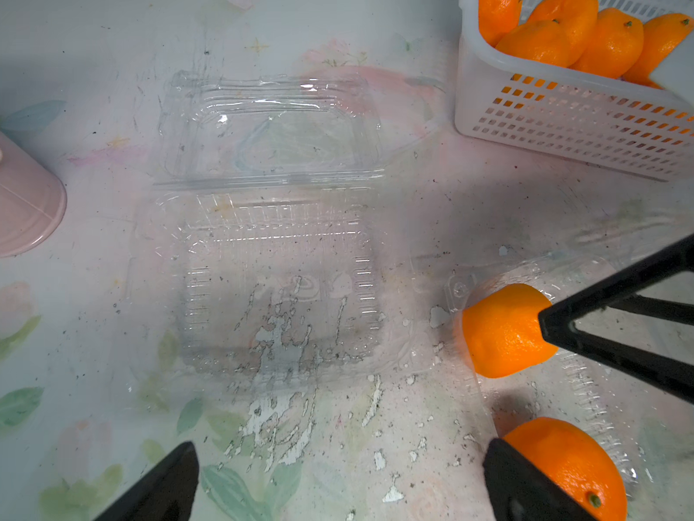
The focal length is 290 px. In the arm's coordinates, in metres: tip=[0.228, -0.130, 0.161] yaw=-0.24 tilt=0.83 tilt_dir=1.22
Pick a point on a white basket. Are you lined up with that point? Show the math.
White basket: at (614, 123)
Spot straight below the gripper: (320, 413)
Offset right in the picture ~ 0.273 m
Offset up in the picture ~ 0.239 m
Picture right, in the arm's axes = (cos(yaw), sin(yaw)) = (cos(-0.24), sin(-0.24)) = (0.971, -0.238)
Picture up, in the arm's axes = (-sin(yaw), cos(yaw)) = (0.238, 0.971)
Move = offset right * picture right + offset up * picture up = 0.273 * (0.971, -0.238) + 0.239 * (0.238, 0.971) = (0.322, 0.167) m
Target = tip + move = (0.228, -0.130) + (0.322, 0.167) = (0.550, 0.037) m
Distance to move = sqrt(0.322**2 + 0.167**2) = 0.363 m
Lined up (within 0.02 m)? 0.363 >= 0.02, so no
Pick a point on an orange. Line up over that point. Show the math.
Orange: at (500, 327)
Spot straight below the gripper: (320, 413)
Offset right in the picture ~ 0.123 m
Offset up in the picture ~ 0.054 m
Picture right, in the arm's axes = (cos(yaw), sin(yaw)) = (cos(-0.24), sin(-0.24)) = (0.971, -0.238)
Picture up, in the arm's axes = (-sin(yaw), cos(yaw)) = (0.238, 0.971)
Move = offset right * picture right + offset up * picture up = 0.123 * (0.971, -0.238) + 0.054 * (0.238, 0.971) = (0.132, 0.023) m
Target = tip + move = (0.228, -0.130) + (0.132, 0.023) = (0.360, -0.107) m
Distance to move = sqrt(0.132**2 + 0.023**2) = 0.134 m
Already lined up (within 0.02 m)? 0.134 >= 0.02, so no
